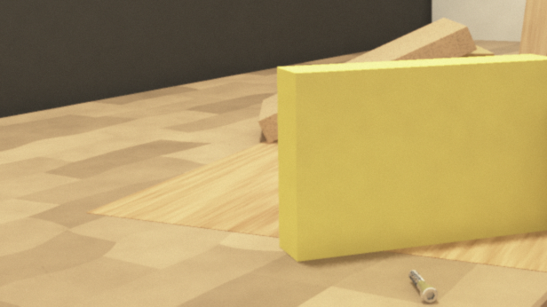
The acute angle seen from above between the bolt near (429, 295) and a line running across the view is 83 deg.
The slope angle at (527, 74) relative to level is 90 deg.
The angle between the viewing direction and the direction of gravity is 78 deg.
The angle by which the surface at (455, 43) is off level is 90 deg.
